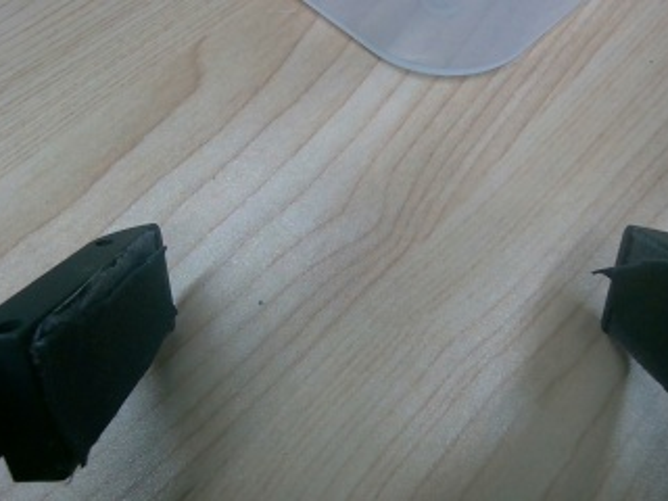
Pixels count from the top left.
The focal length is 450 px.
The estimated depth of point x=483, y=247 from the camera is 10.2 centimetres.
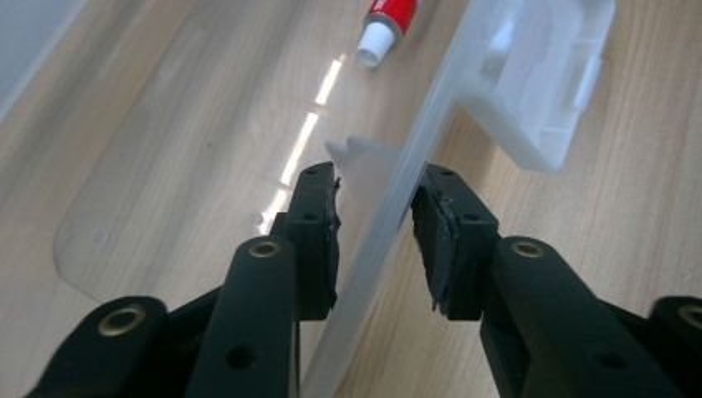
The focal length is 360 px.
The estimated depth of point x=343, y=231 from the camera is 17.2 centimetres.
